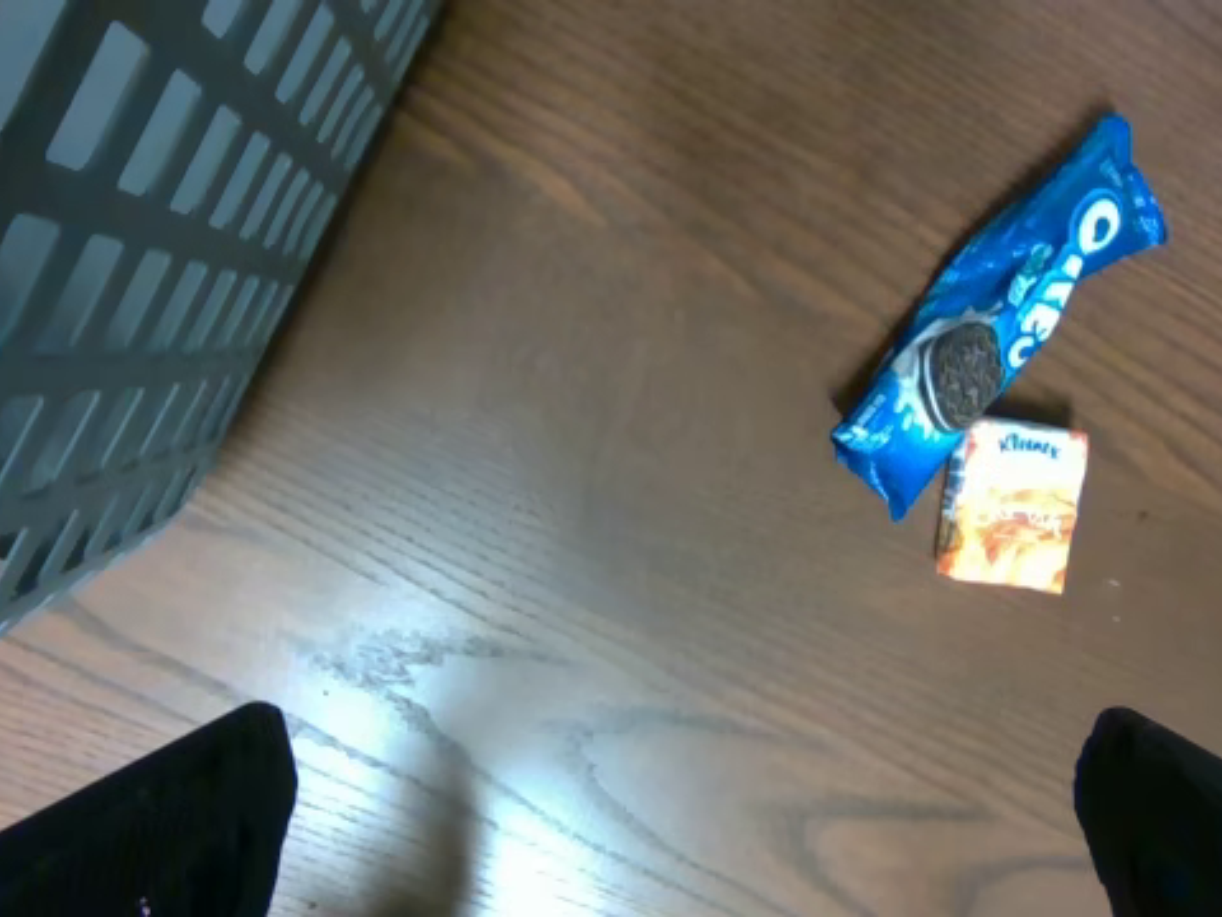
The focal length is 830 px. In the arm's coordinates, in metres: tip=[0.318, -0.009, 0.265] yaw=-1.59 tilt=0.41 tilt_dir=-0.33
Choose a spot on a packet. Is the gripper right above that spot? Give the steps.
Packet: at (1085, 225)
Going straight down, the gripper lands at: (593, 496)
Error right in the image ≈ 0.199 m
Error up in the image ≈ 0.117 m
Image right, in the arm's axes = (cos(yaw), sin(yaw)) = (cos(-1.59), sin(-1.59)) = (-0.019, -1.000)
Image up, in the arm's axes = (-sin(yaw), cos(yaw)) = (1.000, -0.019)
Move = error right × image right + error up × image up = 0.199 × (-0.019, -1.000) + 0.117 × (1.000, -0.019) = (0.113, -0.201) m
New position = tip + move = (0.318, -0.009) + (0.113, -0.201) = (0.431, -0.210) m
Distance to move = √(0.113² + (-0.201)²) = 0.231 m
Lined up (within 0.02 m)? 0.231 ≥ 0.02, so no
